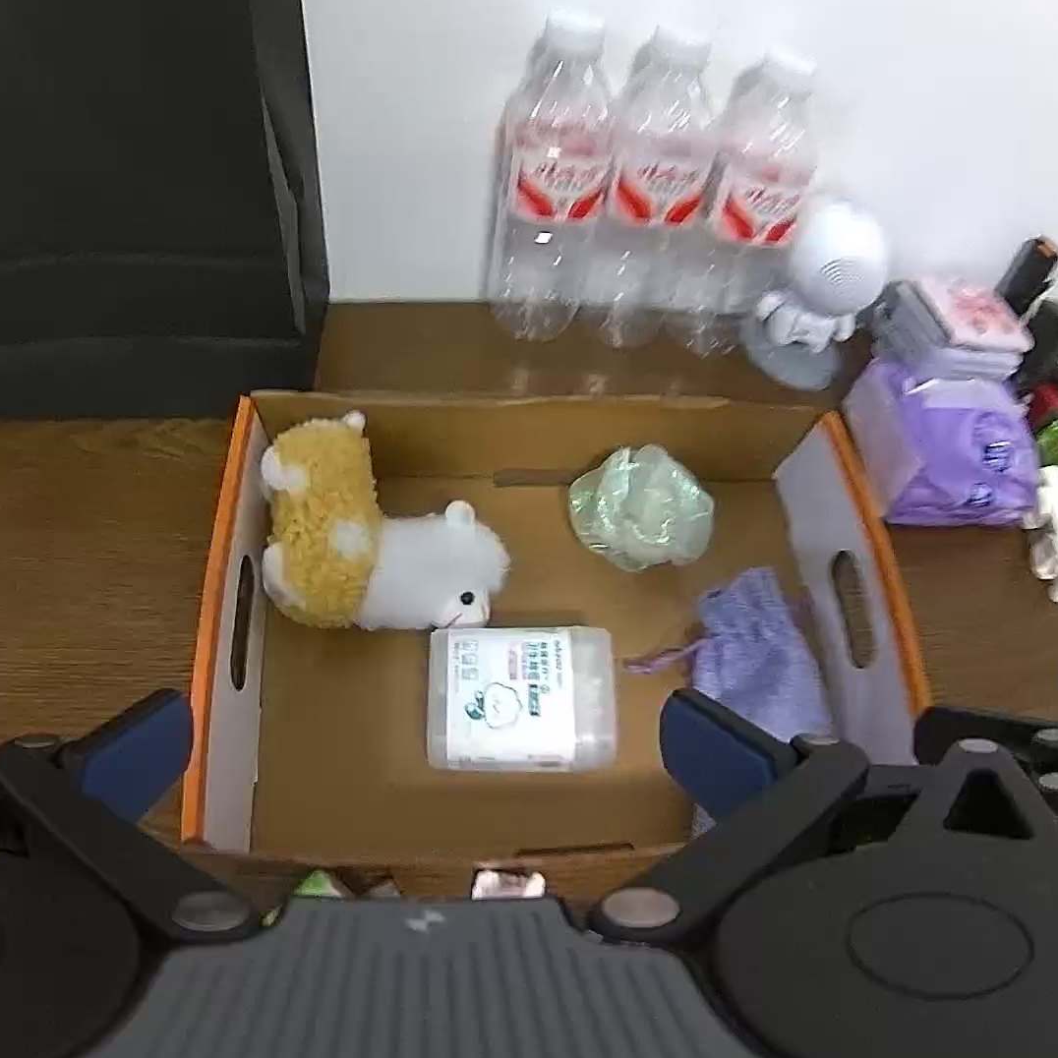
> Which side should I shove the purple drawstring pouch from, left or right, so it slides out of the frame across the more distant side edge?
Right
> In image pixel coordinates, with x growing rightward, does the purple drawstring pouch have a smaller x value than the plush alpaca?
No
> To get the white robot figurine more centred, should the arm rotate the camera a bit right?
Yes
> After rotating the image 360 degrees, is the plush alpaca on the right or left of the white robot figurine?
Left
